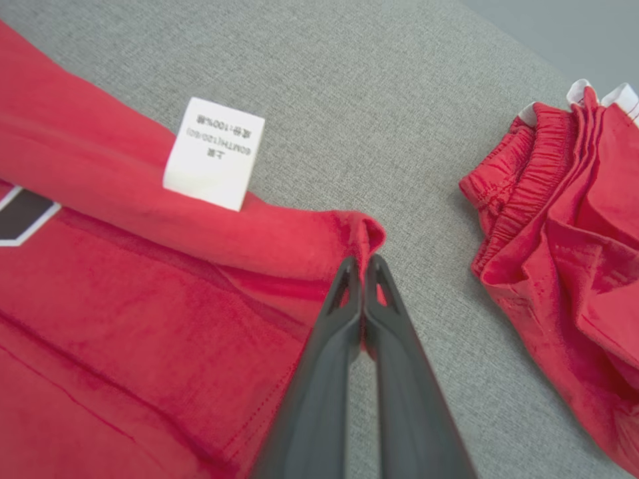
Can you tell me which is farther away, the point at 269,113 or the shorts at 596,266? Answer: the point at 269,113
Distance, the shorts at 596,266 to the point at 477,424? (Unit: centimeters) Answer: around 8.8 cm
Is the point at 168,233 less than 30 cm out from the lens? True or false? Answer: true
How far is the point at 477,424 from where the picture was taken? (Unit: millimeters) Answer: around 144 mm
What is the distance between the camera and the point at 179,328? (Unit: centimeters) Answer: around 13.6 cm
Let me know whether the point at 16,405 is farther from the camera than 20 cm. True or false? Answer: false
